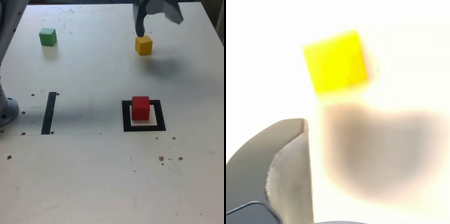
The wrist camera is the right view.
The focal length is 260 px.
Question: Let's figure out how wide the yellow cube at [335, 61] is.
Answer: 4.7cm.

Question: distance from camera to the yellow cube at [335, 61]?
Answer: 21.3cm.

